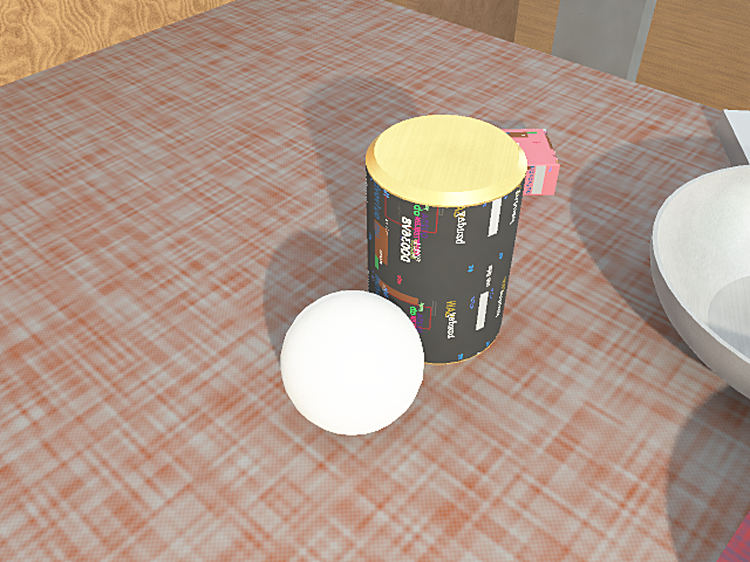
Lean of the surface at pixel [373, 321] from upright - 69°
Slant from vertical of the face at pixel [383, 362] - 41°
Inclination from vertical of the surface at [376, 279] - 0°
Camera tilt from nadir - 48°
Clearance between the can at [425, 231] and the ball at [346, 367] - 0.4 cm
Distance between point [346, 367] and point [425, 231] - 6.8 cm
